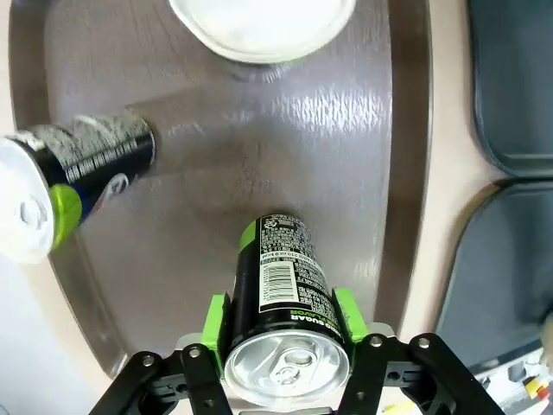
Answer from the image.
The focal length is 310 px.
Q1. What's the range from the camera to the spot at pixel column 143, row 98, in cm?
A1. approximately 18.7 cm

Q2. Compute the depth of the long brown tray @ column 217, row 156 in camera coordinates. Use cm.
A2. approximately 20.5 cm

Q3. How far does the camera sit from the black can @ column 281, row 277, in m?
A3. approximately 0.147 m

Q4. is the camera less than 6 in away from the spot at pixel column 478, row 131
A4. no

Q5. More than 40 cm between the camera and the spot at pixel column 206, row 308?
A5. no

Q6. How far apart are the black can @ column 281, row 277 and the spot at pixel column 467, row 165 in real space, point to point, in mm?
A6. approximately 178 mm

